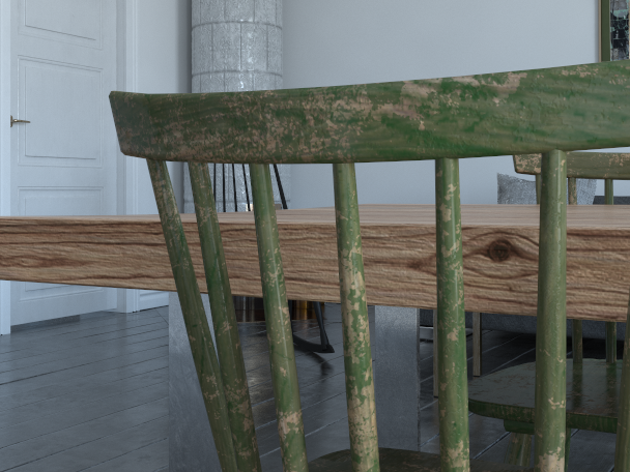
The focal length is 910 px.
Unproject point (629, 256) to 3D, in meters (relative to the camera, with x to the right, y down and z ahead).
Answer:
(0.21, 0.01, 0.61)

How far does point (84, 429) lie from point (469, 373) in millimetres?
1624

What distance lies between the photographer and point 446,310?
58 centimetres

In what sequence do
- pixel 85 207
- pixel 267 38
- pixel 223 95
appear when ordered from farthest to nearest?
pixel 267 38 → pixel 85 207 → pixel 223 95

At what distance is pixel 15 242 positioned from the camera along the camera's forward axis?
0.89m

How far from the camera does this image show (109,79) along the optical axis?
550 cm

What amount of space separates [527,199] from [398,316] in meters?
3.33

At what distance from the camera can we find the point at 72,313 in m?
5.29

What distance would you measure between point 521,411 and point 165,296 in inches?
189

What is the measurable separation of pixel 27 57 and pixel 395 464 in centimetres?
442

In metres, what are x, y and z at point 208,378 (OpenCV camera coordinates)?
(-0.09, 0.11, 0.74)

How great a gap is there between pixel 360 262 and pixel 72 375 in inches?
131

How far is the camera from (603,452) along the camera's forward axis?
2657 millimetres

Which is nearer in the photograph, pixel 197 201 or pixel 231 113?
pixel 231 113

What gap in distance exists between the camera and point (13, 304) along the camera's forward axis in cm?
490

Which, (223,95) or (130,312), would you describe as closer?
(223,95)

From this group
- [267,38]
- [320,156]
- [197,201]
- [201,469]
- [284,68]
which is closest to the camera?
[320,156]

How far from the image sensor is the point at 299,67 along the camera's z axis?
616 cm

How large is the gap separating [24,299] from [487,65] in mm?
3028

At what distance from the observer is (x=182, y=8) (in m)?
6.04

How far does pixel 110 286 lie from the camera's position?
0.84m

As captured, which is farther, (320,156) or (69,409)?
(69,409)

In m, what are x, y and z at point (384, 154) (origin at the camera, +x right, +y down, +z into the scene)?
(0.04, -0.05, 0.57)
